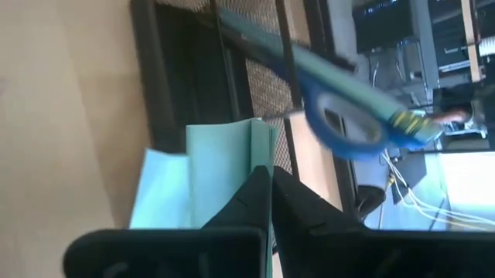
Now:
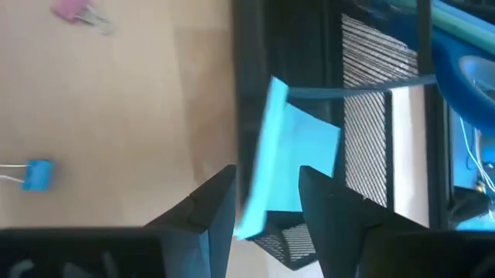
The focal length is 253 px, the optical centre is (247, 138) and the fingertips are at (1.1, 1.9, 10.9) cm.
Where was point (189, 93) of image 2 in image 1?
[99, 137]
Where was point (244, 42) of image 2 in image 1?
[152, 85]
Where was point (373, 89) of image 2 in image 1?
[275, 116]
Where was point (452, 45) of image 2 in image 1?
[311, 83]
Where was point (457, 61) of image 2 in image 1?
[316, 95]
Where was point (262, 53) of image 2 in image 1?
[168, 97]
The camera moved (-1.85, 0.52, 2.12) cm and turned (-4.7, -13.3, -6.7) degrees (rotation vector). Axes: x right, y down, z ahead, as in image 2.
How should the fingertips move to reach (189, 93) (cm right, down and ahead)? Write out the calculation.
Same point in image 1: (99, 137)
Lens distortion: small, but the shift is too small to rely on once the turn is undone
Depth by eye ≈ 16.6 cm
Right of the camera = (x - centre x) × depth / focal length = (189 - 247) × 16.6 / 253 = -3.8 cm
Down from the camera = (y - centre y) × depth / focal length = (93 - 138) × 16.6 / 253 = -3.0 cm
From the fingertips = (right, down, depth) - fingertips = (-3.8, -3.0, 16.6) - (1.1, 1.9, 10.9) = (-4.9, -4.9, 5.7) cm
Would the fingertips close on that exact spot? no
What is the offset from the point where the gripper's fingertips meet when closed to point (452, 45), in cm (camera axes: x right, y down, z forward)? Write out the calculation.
Same point in image 1: (311, 83)
Lens distortion: small
Corrected for the turn = (311, 83) rotated by (4.7, 13.3, 6.7) degrees = (389, 67)
Disparity in x = 389 - 452 = -63 px
Pixels from centre = 389 - 247 = 142 px
Depth = (focal length × move right - pixels from centre × move ahead) / disparity = (253 × (-1.85) - 142 × 2.12) / (-63) = (-468.05 - 301.04) / (-63) = -769.09 / (-63) = 12.2 cm
Right of the camera ≈ 10.1 cm
Down from the camera ≈ -4.6 cm
From the fingertips = (right, down, depth) - fingertips = (10.1, -4.6, 12.2) - (1.1, 1.9, 10.9) = (9.0, -6.5, 1.3) cm
Would the fingertips close on that exact spot? no
